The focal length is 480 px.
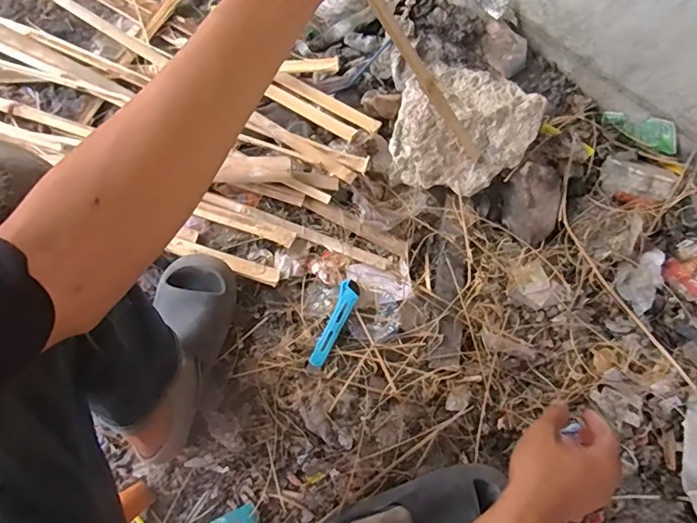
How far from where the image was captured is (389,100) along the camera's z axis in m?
0.846

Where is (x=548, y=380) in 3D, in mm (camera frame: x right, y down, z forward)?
(320, 191, 772)

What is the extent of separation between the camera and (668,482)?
719 mm

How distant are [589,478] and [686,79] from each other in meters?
0.631

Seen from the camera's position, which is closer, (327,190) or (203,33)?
(203,33)

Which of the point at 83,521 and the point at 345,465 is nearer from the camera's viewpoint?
the point at 83,521

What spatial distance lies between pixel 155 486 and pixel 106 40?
2.545 feet

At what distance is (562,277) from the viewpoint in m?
0.802

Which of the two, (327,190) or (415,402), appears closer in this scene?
(415,402)

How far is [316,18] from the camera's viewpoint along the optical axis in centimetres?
91.4

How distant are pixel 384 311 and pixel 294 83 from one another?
437 millimetres

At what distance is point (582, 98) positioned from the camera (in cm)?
86.3

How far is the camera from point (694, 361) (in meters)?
0.773

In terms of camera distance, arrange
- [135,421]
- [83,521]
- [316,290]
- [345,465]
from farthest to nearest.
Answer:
[316,290], [345,465], [135,421], [83,521]

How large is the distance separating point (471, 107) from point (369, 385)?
1.511 ft

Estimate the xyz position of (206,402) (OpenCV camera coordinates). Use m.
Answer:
(-0.218, 0.217, 0.743)

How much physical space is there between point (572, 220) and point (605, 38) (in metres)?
0.290

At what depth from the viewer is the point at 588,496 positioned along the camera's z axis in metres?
0.411

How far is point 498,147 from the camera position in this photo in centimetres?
76.4

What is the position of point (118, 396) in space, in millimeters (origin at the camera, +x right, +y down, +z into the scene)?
(-265, 155, 554)

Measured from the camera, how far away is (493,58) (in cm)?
85.9

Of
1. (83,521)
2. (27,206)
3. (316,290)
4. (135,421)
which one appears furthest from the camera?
(316,290)

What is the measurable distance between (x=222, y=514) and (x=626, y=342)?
2.234ft
